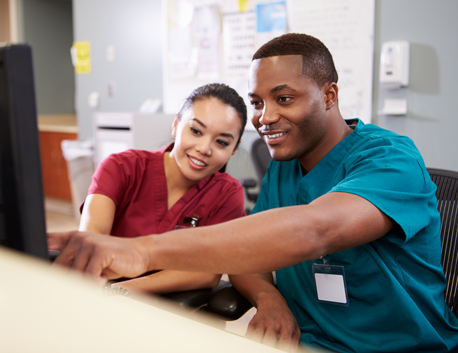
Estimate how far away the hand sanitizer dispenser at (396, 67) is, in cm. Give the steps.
Opposite edges: (395, 40), (393, 87)
Real size ≈ 26.6 cm
Size in the image = sqrt((395 - 393)^2 + (87 - 40)^2) = 47 px
Focal length ≈ 400 px
Depth = focal length * real size / size in the image = 400 * 26.6 / 47 = 226.4 cm
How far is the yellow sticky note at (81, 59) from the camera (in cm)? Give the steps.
Opposite edges: (81, 41), (81, 73)
Real size ≈ 33.1 cm
Size in the image = 73 - 41 = 32 px
Depth = focal length * real size / size in the image = 400 * 33.1 / 32 = 413.8 cm
